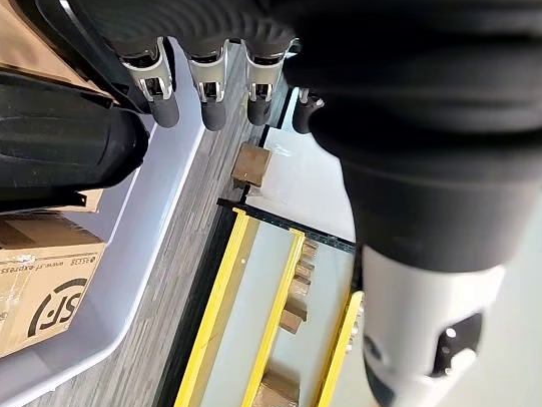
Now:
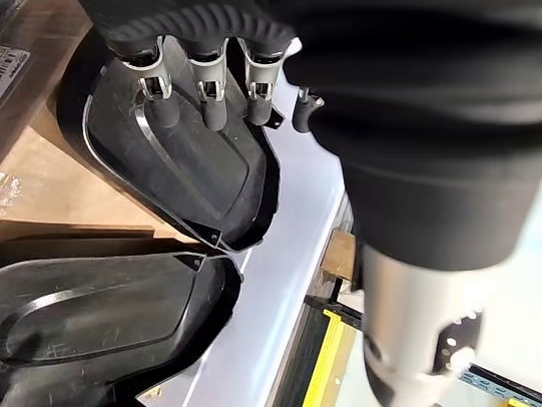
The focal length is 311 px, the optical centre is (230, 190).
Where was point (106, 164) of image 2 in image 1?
[50, 24]
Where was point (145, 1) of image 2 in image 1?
on the gripper
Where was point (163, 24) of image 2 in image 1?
on the gripper
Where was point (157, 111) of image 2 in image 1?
on the gripper
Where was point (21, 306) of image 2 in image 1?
out of view
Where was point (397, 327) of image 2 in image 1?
on the gripper
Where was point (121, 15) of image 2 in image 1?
on the gripper
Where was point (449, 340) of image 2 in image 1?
on the gripper
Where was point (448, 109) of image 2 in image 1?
on the gripper
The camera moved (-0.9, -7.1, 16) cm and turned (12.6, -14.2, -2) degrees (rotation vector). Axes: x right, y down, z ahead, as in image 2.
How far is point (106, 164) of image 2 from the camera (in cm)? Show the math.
Match in image 1: (50, 24)
Lens distortion: small
Corrected for the turn = (50, 24) rotated by (-12.6, 14.2, 2) degrees = (155, 111)
Parallax in y = 111 − 164 = -53 px
Pixels from centre = 111 − 190 = -79 px
Depth = (focal length × move down − pixels from centre × move ahead) / parallax = (311 × (-7.1) − (-79) × 16) / (-53) = (-2208.1 − (-1264)) / (-53) = -944.1 / (-53) = 17.8 cm
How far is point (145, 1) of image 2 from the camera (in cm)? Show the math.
Match in image 1: it moves with the camera, so can't triangulate
Estimated depth ≈ 7.3 cm
